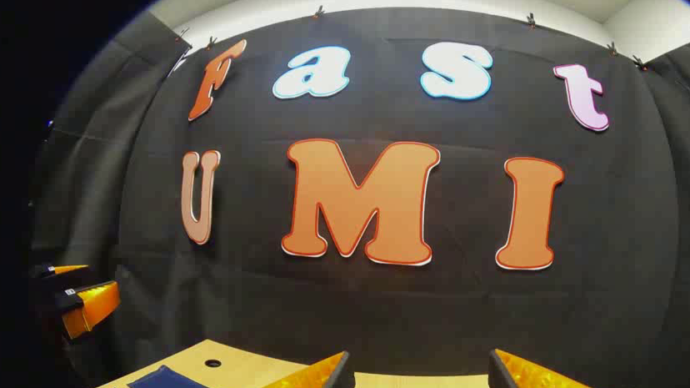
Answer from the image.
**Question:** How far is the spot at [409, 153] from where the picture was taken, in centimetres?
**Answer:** 59.2 cm

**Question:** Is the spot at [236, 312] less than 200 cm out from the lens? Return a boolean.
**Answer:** True

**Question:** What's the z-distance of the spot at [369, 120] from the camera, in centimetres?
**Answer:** 62.9 cm

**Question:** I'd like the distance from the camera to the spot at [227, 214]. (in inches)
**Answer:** 27.0 in

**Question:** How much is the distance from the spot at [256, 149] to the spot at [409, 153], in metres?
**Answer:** 0.397 m

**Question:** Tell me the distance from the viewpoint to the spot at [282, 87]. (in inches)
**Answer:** 27.6 in

